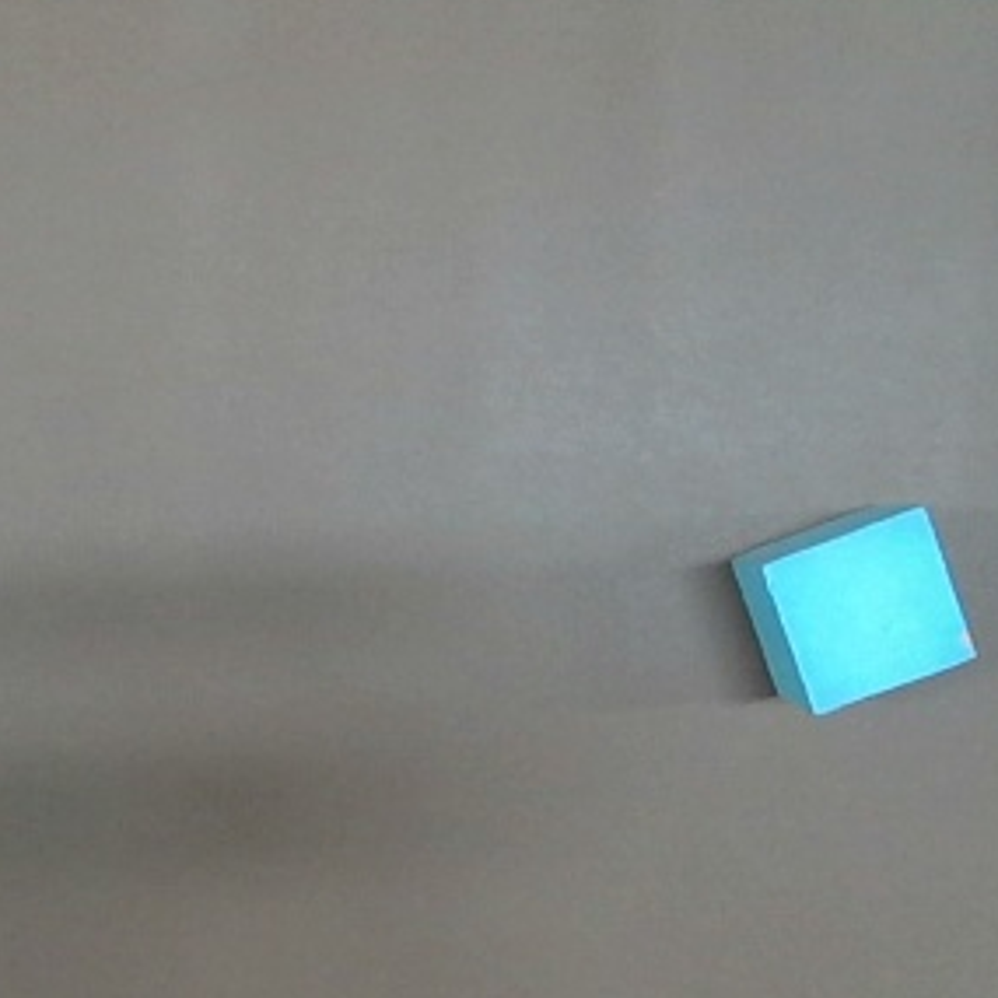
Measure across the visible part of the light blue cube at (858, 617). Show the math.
True span ≈ 6.3 cm
Endpoints: (826, 527), (885, 691)
Apparent span = √((885 - 826)² + (691 - 527)²) = 174 px
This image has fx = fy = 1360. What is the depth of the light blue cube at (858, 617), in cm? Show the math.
Depth = focal length × true span / apparent span = 1360 × 6.3 / 174 = 49.2 cm
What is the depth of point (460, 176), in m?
0.538
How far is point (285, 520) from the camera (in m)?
0.549
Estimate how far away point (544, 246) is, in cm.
53.8
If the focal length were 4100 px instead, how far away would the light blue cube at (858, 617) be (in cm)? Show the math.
Depth = focal length × true span / apparent span = 4100 × 6.3 / 174 = 148.4 cm
